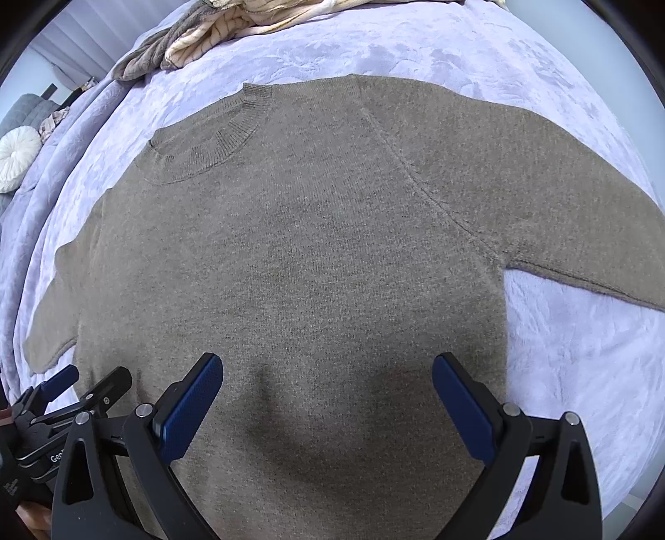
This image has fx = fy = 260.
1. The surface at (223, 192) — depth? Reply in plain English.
It's roughly 19.5cm from the lens.
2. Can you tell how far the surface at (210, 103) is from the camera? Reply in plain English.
Estimated at 24.0cm.
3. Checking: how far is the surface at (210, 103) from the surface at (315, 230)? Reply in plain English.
approx 25.1cm
